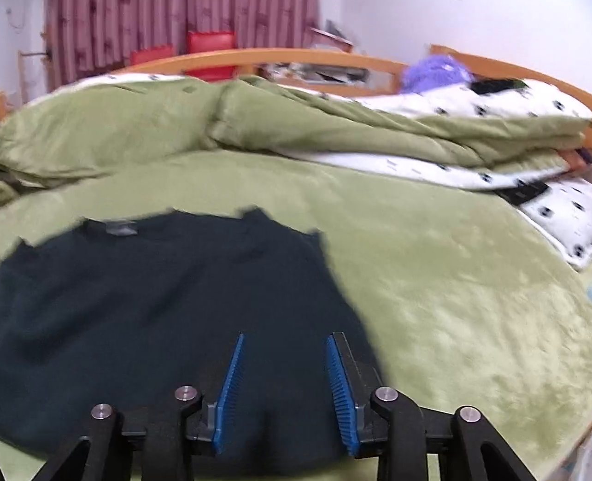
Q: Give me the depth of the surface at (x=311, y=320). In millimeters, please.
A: 243 millimeters
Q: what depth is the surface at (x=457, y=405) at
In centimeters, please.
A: 18.1 centimeters
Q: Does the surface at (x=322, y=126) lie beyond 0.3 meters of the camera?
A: yes
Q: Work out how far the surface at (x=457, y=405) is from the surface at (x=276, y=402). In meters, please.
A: 0.153 meters
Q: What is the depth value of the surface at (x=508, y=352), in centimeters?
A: 21.8 centimeters
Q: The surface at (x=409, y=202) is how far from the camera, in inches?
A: 18.1 inches
